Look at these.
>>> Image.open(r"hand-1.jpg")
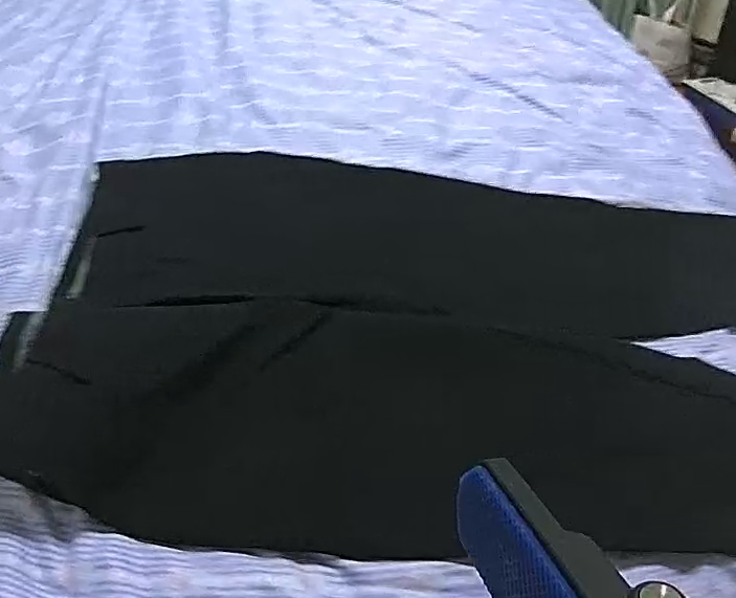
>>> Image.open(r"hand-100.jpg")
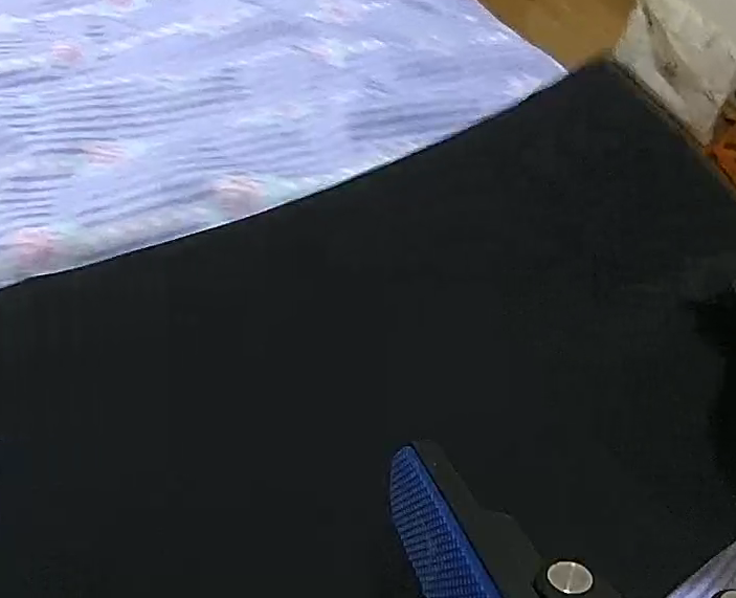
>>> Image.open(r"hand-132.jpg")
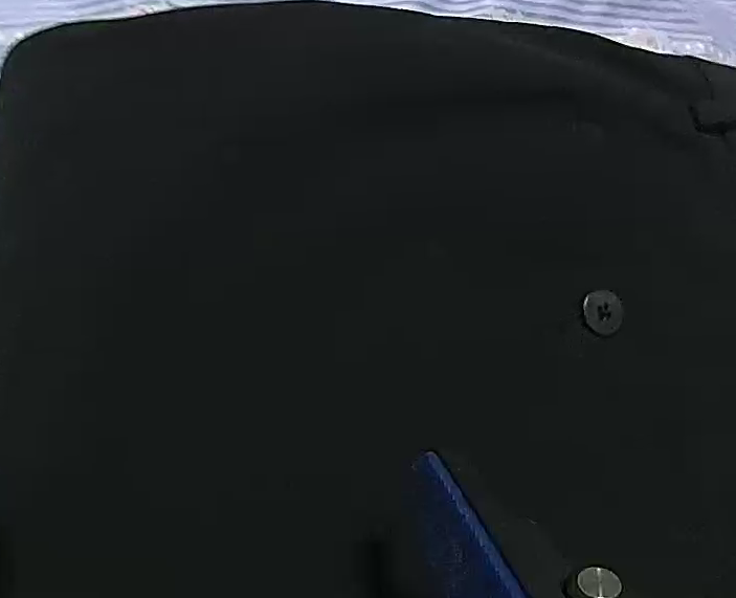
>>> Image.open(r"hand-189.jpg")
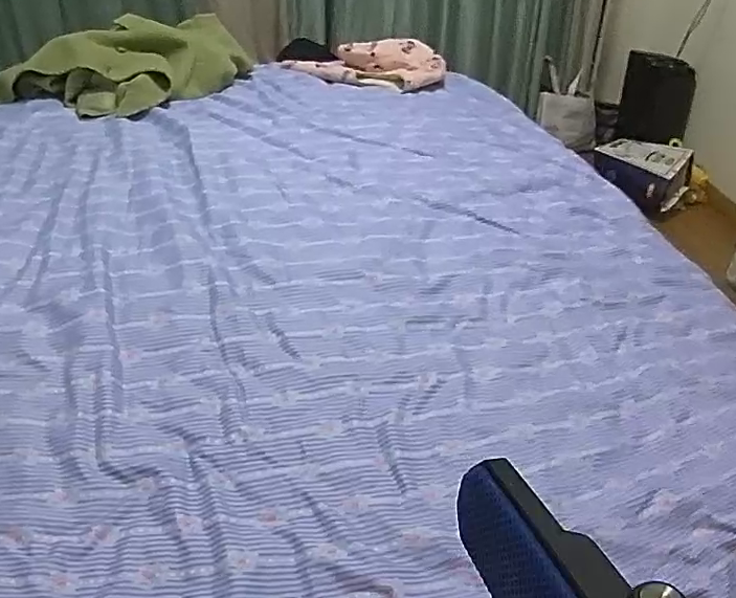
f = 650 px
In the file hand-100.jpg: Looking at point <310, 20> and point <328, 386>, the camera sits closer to point <328, 386>.
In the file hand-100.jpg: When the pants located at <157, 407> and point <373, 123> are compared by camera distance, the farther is point <373, 123>.
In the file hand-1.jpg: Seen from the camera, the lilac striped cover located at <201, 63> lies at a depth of 86.0 centimeters.
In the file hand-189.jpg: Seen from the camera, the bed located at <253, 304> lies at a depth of 82.2 centimeters.
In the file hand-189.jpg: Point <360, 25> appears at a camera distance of 241.3 centimeters.
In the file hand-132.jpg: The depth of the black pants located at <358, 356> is 18.5 centimeters.
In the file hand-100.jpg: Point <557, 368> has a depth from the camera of 23.7 centimeters.
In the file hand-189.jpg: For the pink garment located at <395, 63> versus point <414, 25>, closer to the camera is the pink garment located at <395, 63>.
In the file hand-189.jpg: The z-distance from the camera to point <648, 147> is 257.4 centimeters.
